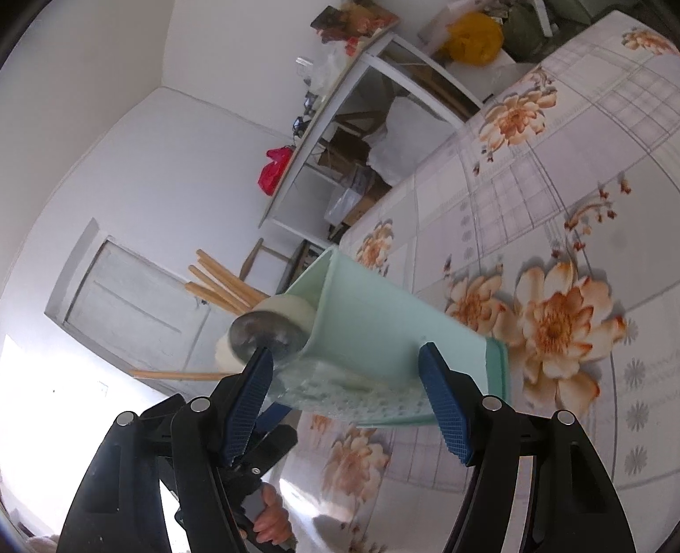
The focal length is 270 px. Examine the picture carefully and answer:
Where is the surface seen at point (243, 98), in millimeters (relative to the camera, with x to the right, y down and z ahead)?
(-951, -1749, 2134)

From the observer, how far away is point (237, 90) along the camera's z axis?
2.039 metres

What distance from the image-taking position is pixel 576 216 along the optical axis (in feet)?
0.478

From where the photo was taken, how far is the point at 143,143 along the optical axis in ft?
5.962

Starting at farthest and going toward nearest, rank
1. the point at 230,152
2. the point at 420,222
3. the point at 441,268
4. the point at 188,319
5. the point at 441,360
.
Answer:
1. the point at 230,152
2. the point at 188,319
3. the point at 420,222
4. the point at 441,268
5. the point at 441,360

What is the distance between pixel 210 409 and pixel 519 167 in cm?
31.8

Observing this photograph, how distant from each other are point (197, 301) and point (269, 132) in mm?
1811

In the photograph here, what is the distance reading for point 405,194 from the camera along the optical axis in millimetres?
445

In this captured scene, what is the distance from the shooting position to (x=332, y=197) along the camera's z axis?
5.468 feet

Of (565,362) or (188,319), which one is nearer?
(565,362)

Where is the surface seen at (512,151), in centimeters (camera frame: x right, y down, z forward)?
(19.5, -14.4, 24.1)

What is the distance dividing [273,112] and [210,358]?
227.4cm

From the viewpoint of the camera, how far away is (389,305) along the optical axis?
12.7cm

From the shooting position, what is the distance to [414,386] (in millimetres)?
118

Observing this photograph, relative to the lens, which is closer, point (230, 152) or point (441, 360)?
point (441, 360)

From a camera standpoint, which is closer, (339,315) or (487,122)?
(339,315)

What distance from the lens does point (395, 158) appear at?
1.361 meters

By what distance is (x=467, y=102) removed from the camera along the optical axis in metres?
1.188

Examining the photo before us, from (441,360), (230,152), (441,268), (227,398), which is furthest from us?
(230,152)

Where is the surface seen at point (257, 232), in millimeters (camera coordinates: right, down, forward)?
(-664, -361, 2120)

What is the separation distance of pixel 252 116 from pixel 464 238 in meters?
2.799

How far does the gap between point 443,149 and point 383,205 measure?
0.162 metres

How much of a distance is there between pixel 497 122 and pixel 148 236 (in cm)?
223.8
